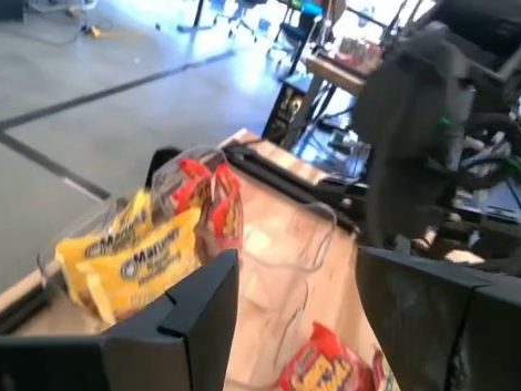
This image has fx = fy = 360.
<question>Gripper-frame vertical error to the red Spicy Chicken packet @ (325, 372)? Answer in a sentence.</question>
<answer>In the end effector's frame, the red Spicy Chicken packet @ (325, 372)'s up/down displacement from the approach line is 27.8 cm down.</answer>
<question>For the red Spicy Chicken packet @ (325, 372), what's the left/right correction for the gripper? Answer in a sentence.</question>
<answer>Laterally, the red Spicy Chicken packet @ (325, 372) lies away from the gripper tips by 6.2 cm right.</answer>
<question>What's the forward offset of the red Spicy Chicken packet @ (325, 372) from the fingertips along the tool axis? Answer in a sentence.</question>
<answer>To be level with the red Spicy Chicken packet @ (325, 372), the gripper must still advance 23.3 cm.</answer>
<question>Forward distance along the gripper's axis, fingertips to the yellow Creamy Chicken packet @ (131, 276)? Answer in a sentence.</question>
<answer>For the fingertips to be even with the yellow Creamy Chicken packet @ (131, 276), the arm must advance 22.2 cm.</answer>
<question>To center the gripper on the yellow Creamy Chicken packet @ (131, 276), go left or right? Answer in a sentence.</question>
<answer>With respect to the fingers, the yellow Creamy Chicken packet @ (131, 276) is located on the left.</answer>
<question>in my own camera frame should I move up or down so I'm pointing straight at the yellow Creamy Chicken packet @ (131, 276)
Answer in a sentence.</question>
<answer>Judging by the wrist camera, the tool tip reaches alignment with the yellow Creamy Chicken packet @ (131, 276) by moving down.</answer>
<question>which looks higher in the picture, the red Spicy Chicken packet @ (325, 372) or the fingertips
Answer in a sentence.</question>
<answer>The fingertips are higher in the picture.</answer>
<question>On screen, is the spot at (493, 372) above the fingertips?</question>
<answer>No.</answer>
